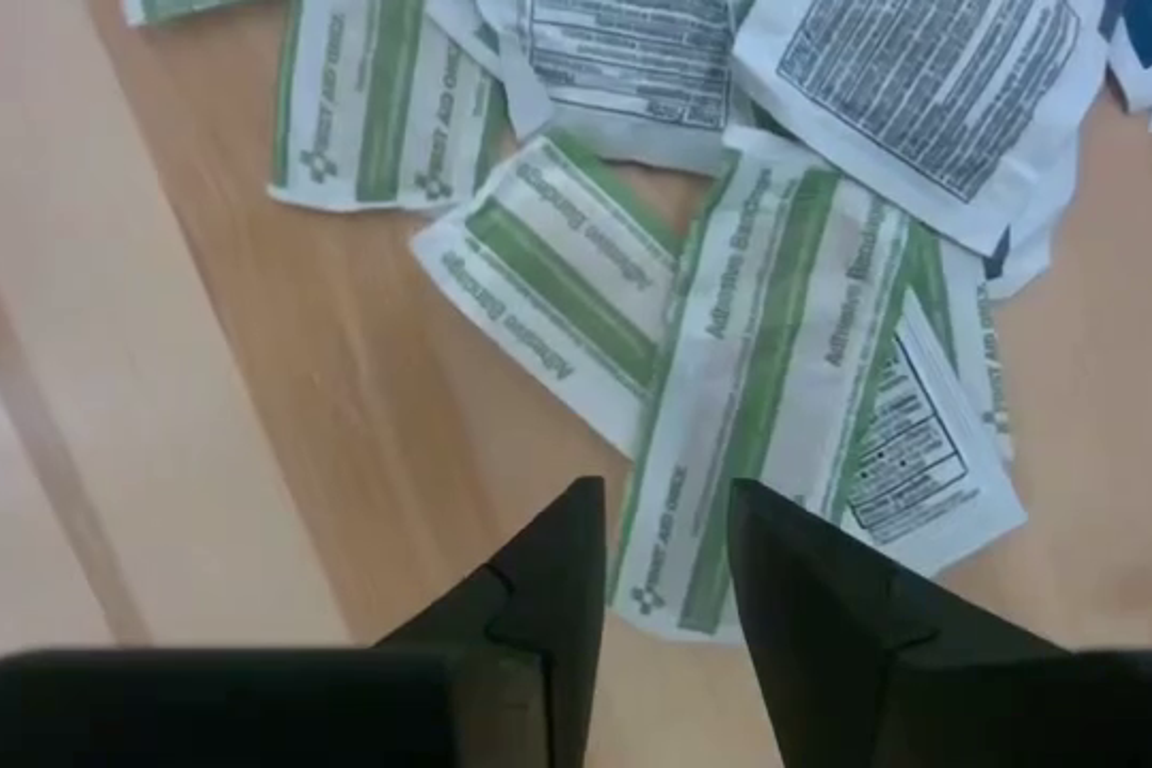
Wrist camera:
Tell me if the green-striped packet at x=547, y=257 would slide into a 7.8 centimeters opening without touching the sides. Yes or no?
Yes
Depth reading at the green-striped packet at x=547, y=257?
I'd say 11.6 centimeters.
How far away does the white packet at x=391, y=120 sit from the point where this was shot?
It's about 11.7 centimeters away.
